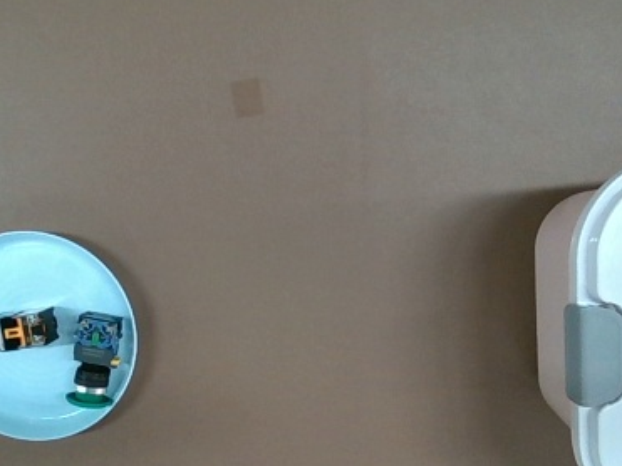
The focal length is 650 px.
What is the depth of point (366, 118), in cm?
53.2
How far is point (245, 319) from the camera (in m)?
0.564
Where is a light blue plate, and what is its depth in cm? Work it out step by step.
Location: (22, 270)
Edges: (31, 232), (31, 440)
Span in the image = 440 - 232 = 208 px
True span ≈ 18.3 cm
Distance = focal length × true span / span in the image = 650 × 18.3 / 208 = 57.2 cm
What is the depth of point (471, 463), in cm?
57.4
